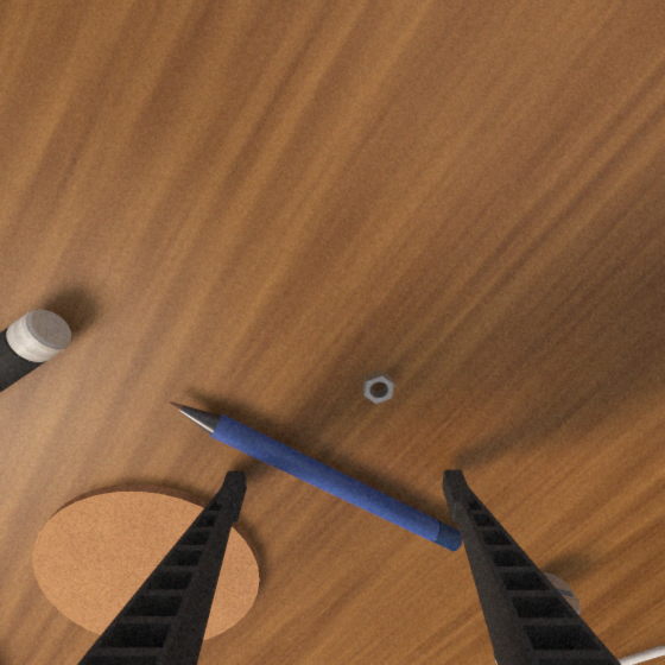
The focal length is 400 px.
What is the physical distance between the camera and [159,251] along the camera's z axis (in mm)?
123

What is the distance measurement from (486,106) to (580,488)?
150 millimetres

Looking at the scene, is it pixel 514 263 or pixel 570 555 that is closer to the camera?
pixel 514 263

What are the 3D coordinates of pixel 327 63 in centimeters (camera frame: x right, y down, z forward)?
(-0.1, -7.1, 10.5)

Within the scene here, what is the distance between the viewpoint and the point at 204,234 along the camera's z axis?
12.1 centimetres

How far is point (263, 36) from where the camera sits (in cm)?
10.3

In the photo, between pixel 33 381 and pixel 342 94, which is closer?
pixel 342 94

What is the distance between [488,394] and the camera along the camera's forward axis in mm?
145

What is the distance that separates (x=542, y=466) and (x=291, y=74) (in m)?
0.16

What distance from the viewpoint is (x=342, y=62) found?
0.346 feet

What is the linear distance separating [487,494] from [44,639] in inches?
8.56

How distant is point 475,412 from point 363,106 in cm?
10.9

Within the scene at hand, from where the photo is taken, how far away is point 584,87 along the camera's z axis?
10.9cm

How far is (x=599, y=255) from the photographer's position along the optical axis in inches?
5.00

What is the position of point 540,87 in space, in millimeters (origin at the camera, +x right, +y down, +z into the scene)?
(57, -67, 109)

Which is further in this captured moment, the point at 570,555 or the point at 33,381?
the point at 570,555

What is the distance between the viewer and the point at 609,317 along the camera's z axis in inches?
5.32
